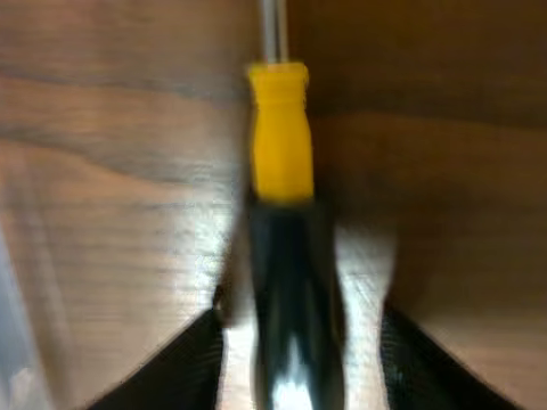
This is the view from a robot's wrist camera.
**Question:** Does the black-and-yellow handle located at 280,148 fall at a range of less than 15 centimetres from the camera?
**Answer:** yep

**Question:** Point 148,256 vs the black handle located at 295,365: is the first one farther from the camera?
**Answer:** yep

**Question:** Which lies at the greater depth: point 478,97 or point 3,115?
**Answer:** point 3,115

**Question:** I'd like the distance from the camera to point 367,182. Roughly is fine. Don't use digits.
**Answer:** eight centimetres

**Question:** Compute the depth of point 243,214 in camera coordinates. Roughly is fine. Don't use digits.
**Answer:** nine centimetres

**Question:** Length of the straight line joining the black-and-yellow handle located at 280,148 and the black handle located at 295,365? Roughly is fine. Don't use digits.
**Answer:** five centimetres

